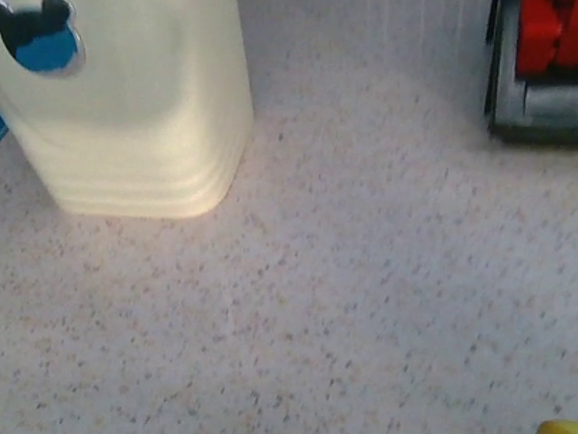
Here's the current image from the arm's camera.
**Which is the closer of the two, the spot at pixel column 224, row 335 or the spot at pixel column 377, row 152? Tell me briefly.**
The spot at pixel column 224, row 335 is nearer the lens.

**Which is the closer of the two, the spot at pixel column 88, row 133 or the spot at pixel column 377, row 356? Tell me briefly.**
The spot at pixel column 377, row 356 is nearer the lens.

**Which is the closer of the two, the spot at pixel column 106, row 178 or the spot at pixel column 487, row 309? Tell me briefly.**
The spot at pixel column 487, row 309 is nearer the lens.

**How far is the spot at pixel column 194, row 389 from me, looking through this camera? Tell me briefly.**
Depth: 24.1 centimetres.

